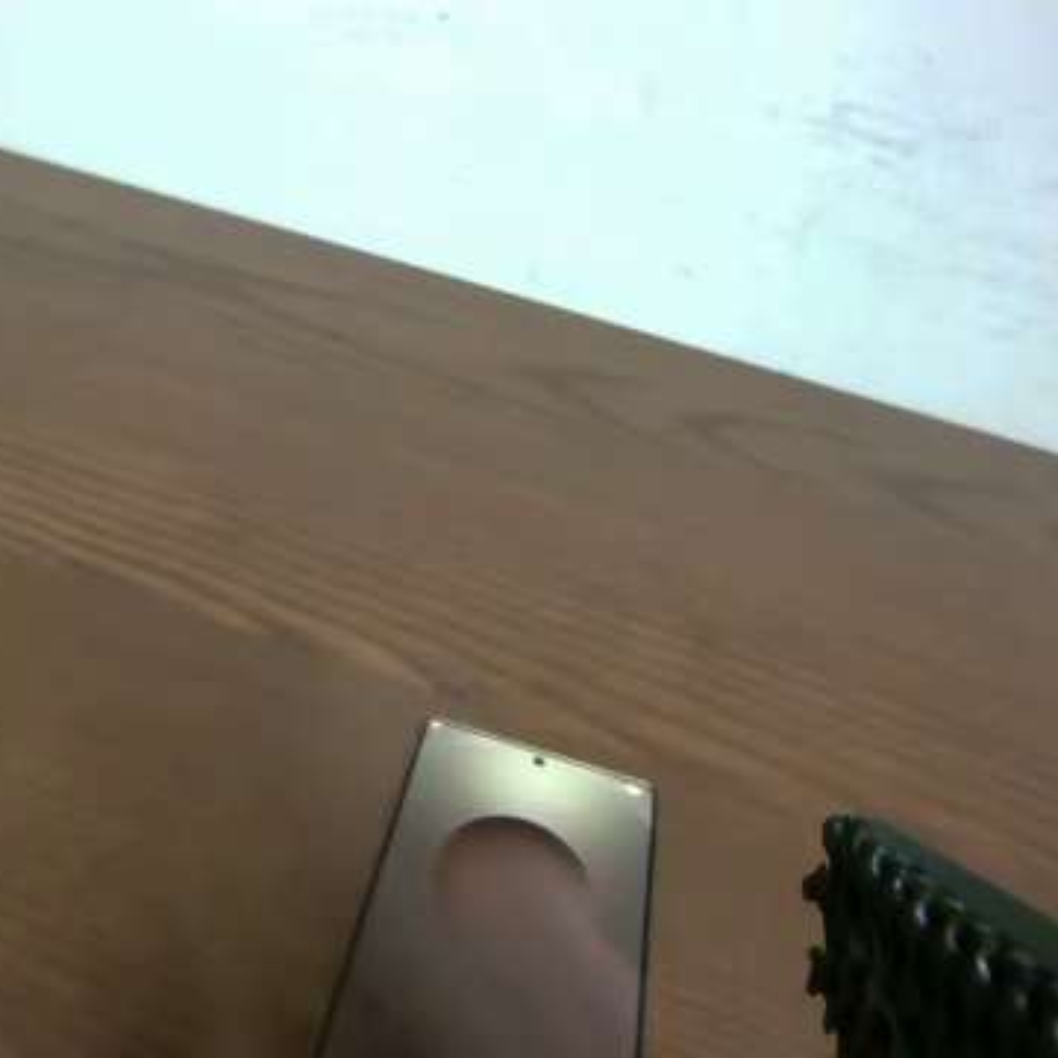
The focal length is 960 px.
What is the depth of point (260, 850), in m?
0.27
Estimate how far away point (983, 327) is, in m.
0.55
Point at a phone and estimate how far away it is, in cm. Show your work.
Location: (504, 924)
Edges: (367, 887), (649, 906)
Size in the image = √((649 - 367)² + (906 - 887)²) = 283 px
Physical size ≈ 7.9 cm
Depth = focal length · physical size / size in the image = 960 · 7.9 / 283 = 26.8 cm
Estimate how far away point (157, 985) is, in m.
0.23
